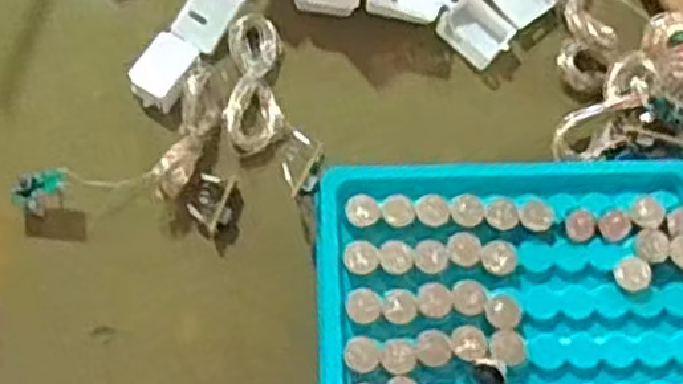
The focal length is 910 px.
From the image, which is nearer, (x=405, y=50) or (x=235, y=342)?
(x=235, y=342)

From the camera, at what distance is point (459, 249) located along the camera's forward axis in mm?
305

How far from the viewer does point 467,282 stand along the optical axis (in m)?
0.30

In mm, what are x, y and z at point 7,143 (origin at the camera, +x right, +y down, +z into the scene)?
(-124, -18, 334)

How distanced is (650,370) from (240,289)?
13.8 centimetres

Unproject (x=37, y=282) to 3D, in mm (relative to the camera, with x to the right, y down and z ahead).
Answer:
(-107, 32, 319)

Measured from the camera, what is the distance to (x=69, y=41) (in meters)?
0.35

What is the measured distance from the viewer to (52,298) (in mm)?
318

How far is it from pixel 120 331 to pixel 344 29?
0.467ft

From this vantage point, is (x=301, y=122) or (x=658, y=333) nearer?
(x=658, y=333)

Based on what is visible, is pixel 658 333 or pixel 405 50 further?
pixel 405 50

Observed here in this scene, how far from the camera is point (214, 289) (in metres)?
0.32

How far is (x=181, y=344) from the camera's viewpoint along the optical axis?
31.7 cm

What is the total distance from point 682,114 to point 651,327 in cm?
7.4

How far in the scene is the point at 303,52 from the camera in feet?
1.16

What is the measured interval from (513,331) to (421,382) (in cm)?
3.4

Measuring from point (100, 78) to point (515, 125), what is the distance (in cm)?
16.0

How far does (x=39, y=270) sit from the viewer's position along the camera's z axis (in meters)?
0.32

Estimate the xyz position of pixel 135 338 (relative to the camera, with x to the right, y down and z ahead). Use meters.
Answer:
(-0.071, 0.050, 0.316)

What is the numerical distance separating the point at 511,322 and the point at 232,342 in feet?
0.31

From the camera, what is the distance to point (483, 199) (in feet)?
1.02
